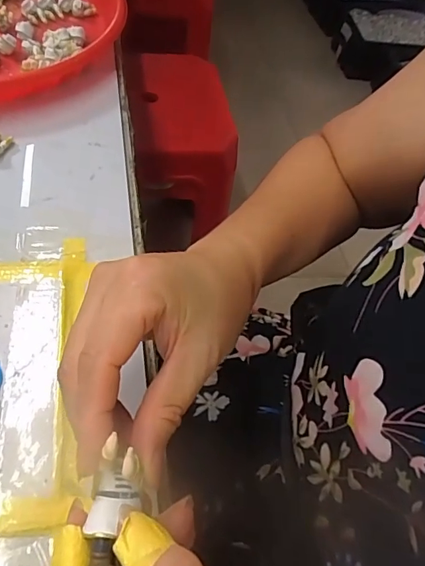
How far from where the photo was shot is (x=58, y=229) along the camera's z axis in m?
0.304

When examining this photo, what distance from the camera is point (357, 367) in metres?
0.242

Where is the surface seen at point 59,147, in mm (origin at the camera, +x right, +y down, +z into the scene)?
(-129, -114, 348)

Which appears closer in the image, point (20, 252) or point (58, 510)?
point (58, 510)

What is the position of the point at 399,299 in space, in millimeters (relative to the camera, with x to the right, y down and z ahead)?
(86, 5, 230)

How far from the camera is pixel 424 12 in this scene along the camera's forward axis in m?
2.123

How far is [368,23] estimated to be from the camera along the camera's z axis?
195.0 centimetres

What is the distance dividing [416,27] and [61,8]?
2160 millimetres

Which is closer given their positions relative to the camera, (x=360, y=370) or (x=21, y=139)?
(x=360, y=370)

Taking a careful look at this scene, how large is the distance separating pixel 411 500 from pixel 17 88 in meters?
0.376

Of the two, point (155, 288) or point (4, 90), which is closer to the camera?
point (155, 288)

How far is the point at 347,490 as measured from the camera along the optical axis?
0.250m

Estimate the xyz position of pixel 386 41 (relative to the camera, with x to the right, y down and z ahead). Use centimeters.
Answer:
(75.4, -107.1, 196.4)

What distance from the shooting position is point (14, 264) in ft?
0.931

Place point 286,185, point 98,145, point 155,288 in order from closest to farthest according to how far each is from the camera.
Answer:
point 155,288 → point 286,185 → point 98,145

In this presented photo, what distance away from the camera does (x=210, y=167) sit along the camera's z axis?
2.564ft

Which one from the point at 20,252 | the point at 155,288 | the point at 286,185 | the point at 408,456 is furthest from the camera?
the point at 286,185

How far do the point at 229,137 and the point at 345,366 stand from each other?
607 millimetres

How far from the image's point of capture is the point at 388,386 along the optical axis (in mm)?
227

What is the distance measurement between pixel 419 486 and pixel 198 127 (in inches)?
27.20

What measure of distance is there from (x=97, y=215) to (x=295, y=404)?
17.9cm

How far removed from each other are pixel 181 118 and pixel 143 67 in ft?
0.417

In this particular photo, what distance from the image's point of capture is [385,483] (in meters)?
0.231
